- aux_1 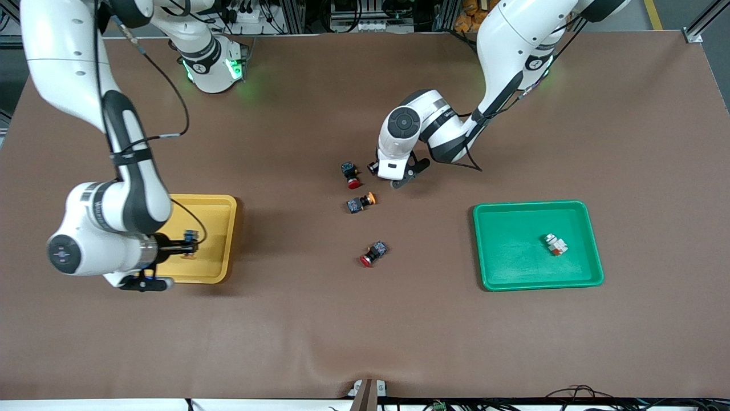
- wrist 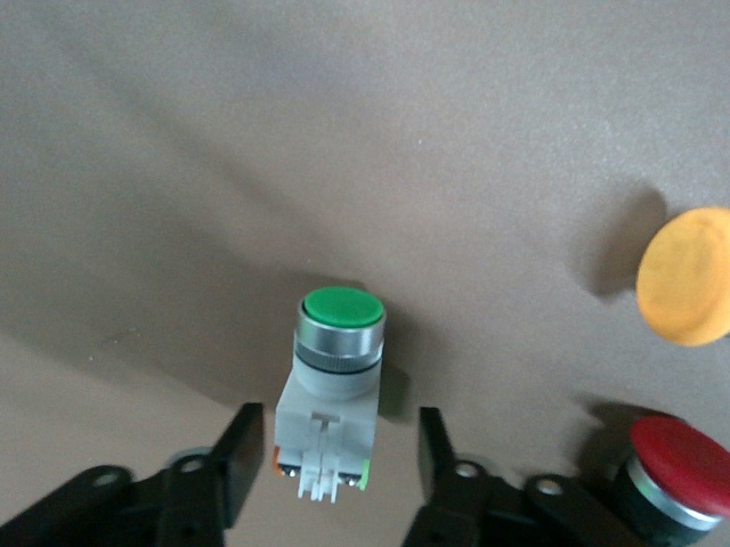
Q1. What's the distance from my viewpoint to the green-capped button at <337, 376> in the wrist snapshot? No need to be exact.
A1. 13 centimetres

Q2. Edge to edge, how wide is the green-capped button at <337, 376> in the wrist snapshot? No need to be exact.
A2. 3 centimetres

